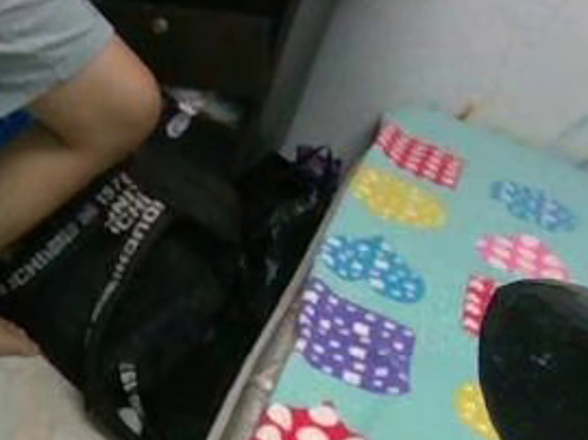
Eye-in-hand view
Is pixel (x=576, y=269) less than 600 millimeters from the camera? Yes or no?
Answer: No.
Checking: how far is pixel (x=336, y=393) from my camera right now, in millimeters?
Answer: 745 millimeters.
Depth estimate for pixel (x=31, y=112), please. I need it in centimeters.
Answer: 97.6 centimeters.
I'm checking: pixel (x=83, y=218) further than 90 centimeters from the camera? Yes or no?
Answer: Yes.
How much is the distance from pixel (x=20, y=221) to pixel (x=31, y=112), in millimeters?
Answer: 149 millimeters.
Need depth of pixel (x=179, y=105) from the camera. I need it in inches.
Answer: 47.4 inches.
